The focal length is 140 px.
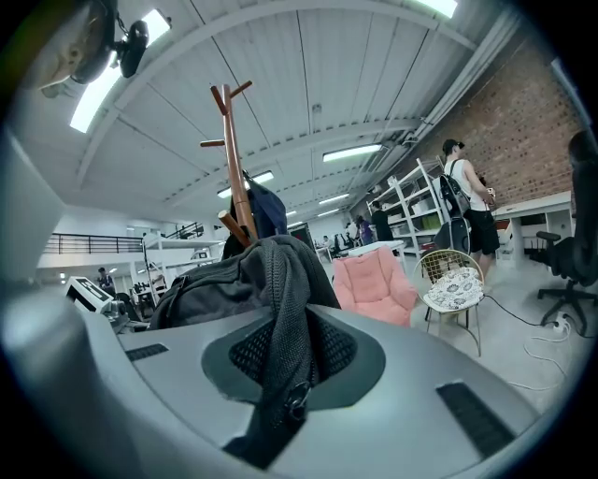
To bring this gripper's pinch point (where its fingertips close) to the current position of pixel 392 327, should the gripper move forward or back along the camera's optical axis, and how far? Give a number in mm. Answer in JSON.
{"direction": "back", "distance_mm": 32}

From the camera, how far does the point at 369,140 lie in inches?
102.31

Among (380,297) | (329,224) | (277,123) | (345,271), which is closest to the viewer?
(380,297)

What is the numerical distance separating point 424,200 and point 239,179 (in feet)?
11.41

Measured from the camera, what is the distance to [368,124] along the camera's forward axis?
2051 millimetres

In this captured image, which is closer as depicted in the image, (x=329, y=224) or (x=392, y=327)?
(x=392, y=327)

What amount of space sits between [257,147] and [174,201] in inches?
84.60

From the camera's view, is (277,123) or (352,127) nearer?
(277,123)

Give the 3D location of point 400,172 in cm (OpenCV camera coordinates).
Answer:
(289.3, -184.9, 333.8)

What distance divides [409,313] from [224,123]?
4.643 ft

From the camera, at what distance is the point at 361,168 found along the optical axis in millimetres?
3737

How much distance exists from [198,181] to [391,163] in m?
4.90

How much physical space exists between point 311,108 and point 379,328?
2439 mm

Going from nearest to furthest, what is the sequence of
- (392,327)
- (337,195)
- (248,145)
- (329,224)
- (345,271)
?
1. (392,327)
2. (345,271)
3. (248,145)
4. (337,195)
5. (329,224)

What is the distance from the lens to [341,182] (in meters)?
4.49

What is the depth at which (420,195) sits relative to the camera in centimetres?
251.3

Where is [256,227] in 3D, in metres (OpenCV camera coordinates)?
(-0.096, -0.022, 0.312)

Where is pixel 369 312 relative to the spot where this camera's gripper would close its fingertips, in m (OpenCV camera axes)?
(0.590, 0.572, 0.915)

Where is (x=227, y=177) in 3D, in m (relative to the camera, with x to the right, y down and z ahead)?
(-1.302, -1.095, 2.314)

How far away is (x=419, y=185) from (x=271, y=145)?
138.95 inches

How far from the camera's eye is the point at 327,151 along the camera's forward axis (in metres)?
2.77

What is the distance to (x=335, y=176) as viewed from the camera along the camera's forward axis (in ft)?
13.39

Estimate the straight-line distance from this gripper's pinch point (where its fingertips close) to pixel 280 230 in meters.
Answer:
0.22

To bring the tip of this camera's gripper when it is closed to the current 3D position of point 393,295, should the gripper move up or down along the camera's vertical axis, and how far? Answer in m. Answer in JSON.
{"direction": "down", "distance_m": 0.443}

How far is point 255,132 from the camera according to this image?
1799 mm

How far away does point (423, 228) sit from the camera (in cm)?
271.7

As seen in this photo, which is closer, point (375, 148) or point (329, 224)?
point (375, 148)
